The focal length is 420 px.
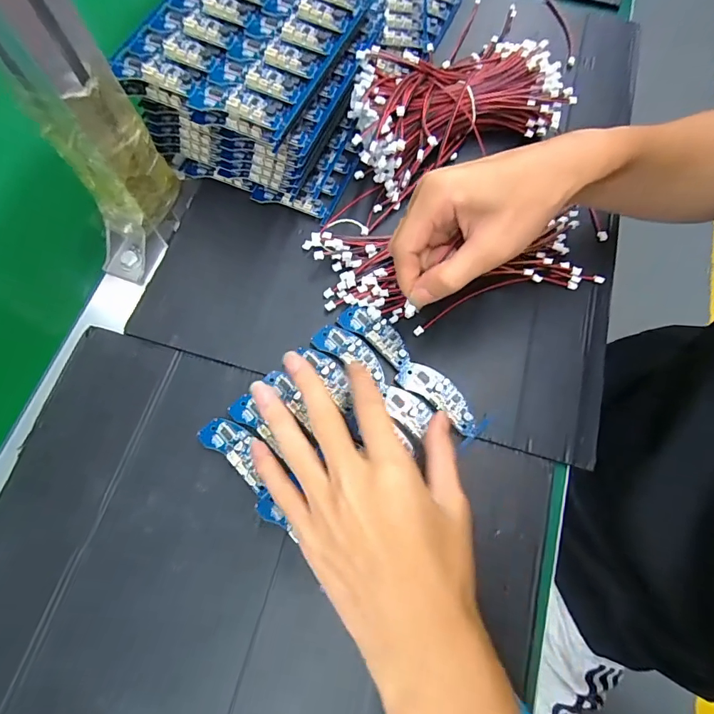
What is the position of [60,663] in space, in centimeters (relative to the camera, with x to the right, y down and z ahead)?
(-17.6, 18.2, 25.1)

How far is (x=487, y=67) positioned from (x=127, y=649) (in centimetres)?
52.7

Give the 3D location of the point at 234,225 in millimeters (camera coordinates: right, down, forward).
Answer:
(-107, -114, 366)

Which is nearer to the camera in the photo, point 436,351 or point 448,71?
point 436,351

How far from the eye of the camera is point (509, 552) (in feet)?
0.921

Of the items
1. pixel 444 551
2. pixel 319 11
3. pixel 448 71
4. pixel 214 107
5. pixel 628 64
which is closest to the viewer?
pixel 444 551

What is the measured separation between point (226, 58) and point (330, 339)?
8.34 inches

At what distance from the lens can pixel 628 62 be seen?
1.624ft

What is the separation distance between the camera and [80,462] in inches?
11.60

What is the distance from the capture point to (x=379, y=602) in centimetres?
19.2

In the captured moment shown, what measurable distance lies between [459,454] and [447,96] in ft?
0.985

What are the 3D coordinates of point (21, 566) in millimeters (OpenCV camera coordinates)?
(-215, 134, 270)

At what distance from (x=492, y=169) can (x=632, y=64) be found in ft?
1.406

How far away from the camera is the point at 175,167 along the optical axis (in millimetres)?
379

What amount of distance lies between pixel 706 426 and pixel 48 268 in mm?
1002

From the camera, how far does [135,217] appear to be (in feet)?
1.042

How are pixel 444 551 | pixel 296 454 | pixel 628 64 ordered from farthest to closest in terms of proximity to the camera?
pixel 628 64 → pixel 296 454 → pixel 444 551

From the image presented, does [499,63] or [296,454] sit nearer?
[296,454]

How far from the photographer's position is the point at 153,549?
0.914 feet

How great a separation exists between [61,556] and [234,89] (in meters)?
0.329

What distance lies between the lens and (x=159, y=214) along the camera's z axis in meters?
0.330

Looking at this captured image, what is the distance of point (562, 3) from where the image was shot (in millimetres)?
474

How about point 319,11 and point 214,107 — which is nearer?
point 214,107
